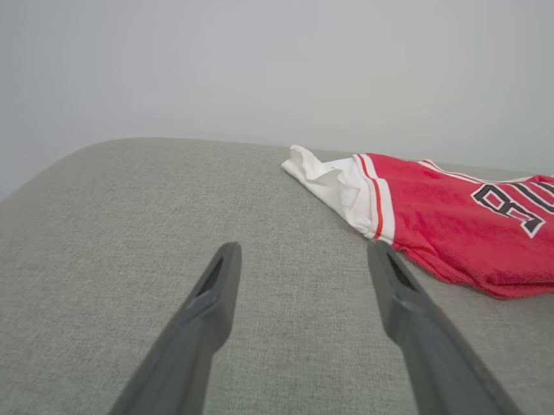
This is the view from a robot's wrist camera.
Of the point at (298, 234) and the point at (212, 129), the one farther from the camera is the point at (212, 129).
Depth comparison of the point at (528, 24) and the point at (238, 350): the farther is the point at (528, 24).
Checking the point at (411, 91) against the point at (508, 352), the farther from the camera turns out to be the point at (411, 91).
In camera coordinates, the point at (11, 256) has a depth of 10.3in.
